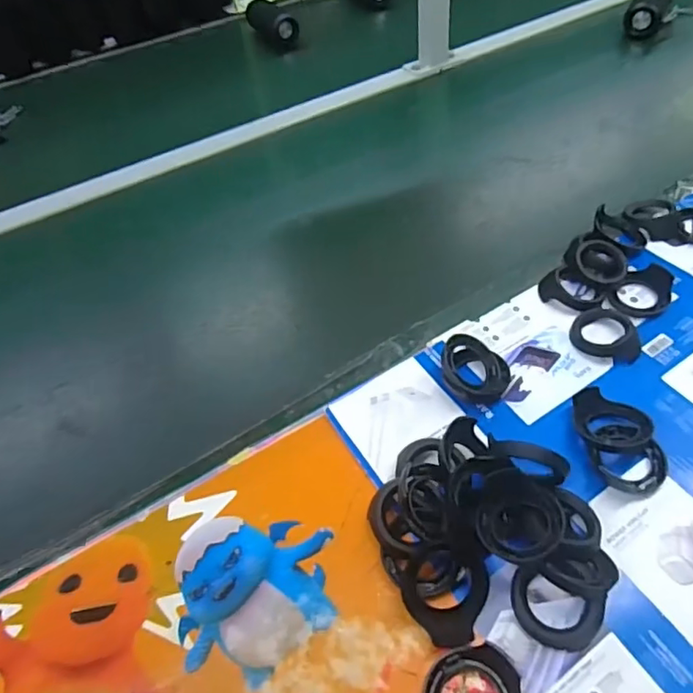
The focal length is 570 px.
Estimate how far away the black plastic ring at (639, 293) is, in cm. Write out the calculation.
Edge pixels: (606, 293), (672, 293)
Real size ~ 6.9 cm
Size in the image = 672 - 606 = 66 px
Distance from the camera = focal length * real size / size in the image = 570 * 6.9 / 66 = 59.6 cm
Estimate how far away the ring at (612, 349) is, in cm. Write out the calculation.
Edge pixels: (569, 335), (638, 335)
Real size ~ 7.0 cm
Size in the image = 638 - 569 = 69 px
Distance from the camera = focal length * real size / size in the image = 570 * 7.0 / 69 = 57.8 cm
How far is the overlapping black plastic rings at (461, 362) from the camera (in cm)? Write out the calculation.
Edge pixels: (443, 344), (504, 393)
Real size ~ 7.3 cm
Size in the image = sqrt((504 - 443)**2 + (393 - 344)**2) = 78 px
Distance from the camera = focal length * real size / size in the image = 570 * 7.3 / 78 = 53.3 cm
